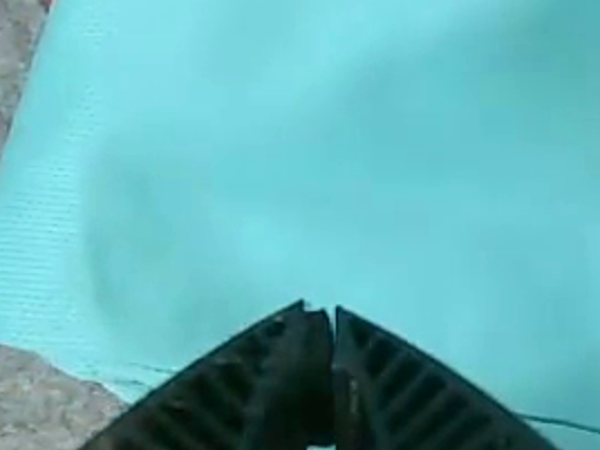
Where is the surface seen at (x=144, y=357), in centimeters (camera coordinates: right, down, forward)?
(-2.7, 2.3, 18.0)

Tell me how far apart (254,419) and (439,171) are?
0.275ft

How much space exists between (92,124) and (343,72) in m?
0.046

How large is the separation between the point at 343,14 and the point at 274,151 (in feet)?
0.092

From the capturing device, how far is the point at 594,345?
0.178m

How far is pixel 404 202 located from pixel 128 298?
0.169ft

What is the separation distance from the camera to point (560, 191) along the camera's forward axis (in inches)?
7.11

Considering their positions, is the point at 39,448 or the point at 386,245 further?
the point at 39,448

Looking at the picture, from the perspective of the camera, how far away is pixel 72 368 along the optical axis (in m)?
0.182

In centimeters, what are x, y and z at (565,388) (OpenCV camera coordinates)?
(4.7, 2.9, 17.9)

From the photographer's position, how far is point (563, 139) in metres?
0.181

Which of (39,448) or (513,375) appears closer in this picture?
(513,375)

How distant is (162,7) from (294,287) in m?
0.057

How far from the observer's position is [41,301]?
183 millimetres

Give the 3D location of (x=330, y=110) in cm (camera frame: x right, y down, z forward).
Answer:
(0.5, -2.1, 18.5)

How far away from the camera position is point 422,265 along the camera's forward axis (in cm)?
18.2

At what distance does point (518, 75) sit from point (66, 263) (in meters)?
0.087

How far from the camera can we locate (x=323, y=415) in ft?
0.429

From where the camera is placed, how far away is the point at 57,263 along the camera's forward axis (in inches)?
7.23

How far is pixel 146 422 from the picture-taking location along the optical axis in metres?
0.110
